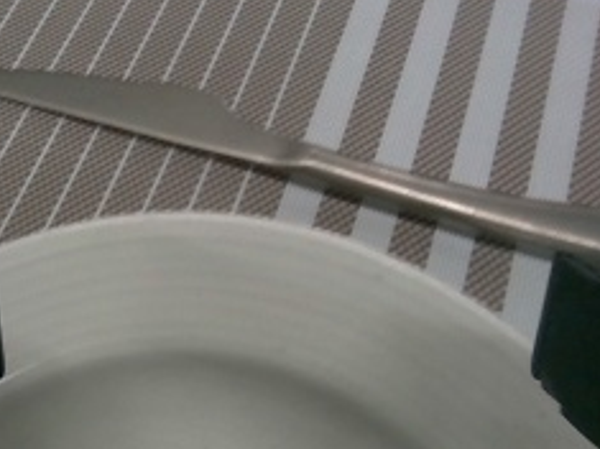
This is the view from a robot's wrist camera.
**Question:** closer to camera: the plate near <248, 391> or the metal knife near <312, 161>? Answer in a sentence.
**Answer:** The plate is closer to the camera.

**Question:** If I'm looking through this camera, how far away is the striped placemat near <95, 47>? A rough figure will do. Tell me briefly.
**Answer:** Roughly 18 cm.

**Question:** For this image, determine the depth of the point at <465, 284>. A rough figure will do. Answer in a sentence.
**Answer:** That's 16 cm.

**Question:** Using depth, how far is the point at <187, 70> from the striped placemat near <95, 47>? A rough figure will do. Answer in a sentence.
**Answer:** The distance is about 3 cm.

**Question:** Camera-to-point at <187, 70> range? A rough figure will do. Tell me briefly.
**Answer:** Somewhere near 18 cm.

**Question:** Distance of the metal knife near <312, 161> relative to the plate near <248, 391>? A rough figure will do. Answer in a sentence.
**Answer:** That's roughly 7 cm.

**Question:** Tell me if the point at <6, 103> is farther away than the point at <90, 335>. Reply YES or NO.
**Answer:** YES

